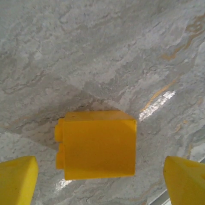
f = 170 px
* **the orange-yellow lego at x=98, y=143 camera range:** 9 centimeters
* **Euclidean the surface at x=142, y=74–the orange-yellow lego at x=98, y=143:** 6 centimeters
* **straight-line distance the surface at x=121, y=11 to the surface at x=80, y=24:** 3 centimeters
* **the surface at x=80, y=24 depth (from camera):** 11 centimeters
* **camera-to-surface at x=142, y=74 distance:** 12 centimeters
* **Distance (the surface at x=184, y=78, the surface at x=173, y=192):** 8 centimeters
